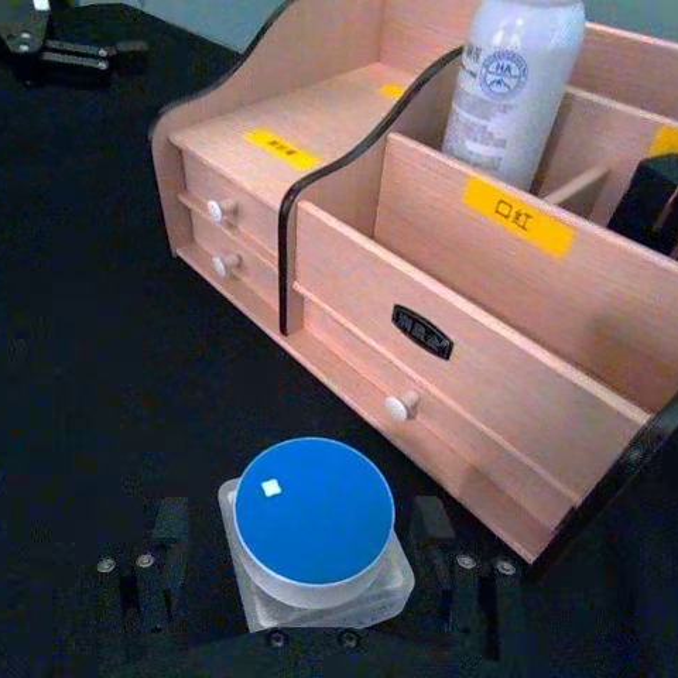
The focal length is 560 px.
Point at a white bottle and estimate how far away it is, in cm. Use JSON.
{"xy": [510, 85], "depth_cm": 22.0}
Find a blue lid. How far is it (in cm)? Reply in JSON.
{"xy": [314, 517], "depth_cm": 18.7}
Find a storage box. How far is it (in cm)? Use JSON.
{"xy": [504, 355], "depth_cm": 19.3}
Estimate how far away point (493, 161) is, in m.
0.242
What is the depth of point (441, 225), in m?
0.262
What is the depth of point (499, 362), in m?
0.197
